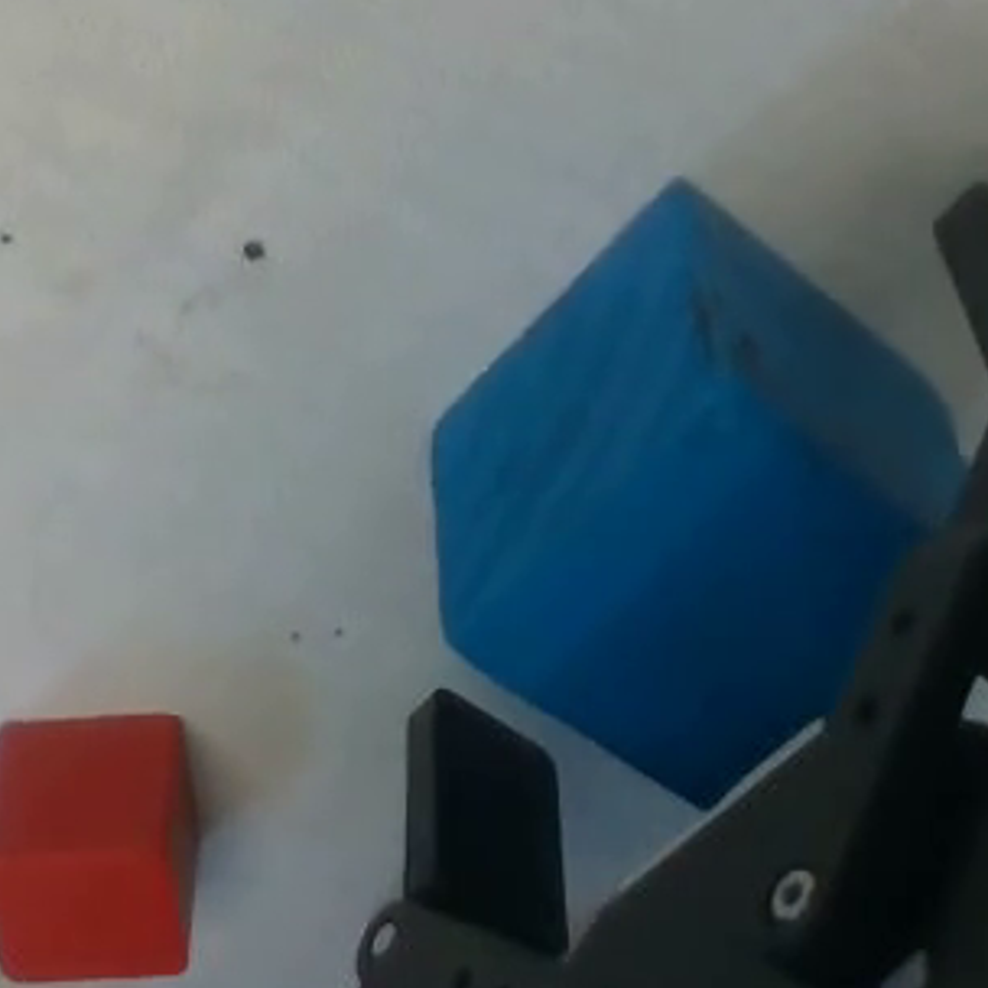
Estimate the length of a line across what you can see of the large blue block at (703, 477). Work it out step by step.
True span ~ 6.6 cm
Edge pixels: (527, 697), (840, 306)
Span in the image = sqrt((840 - 527)**2 + (697 - 306)**2) = 501 px
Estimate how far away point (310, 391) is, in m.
0.267
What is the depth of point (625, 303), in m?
0.240
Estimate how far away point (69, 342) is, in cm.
26.1
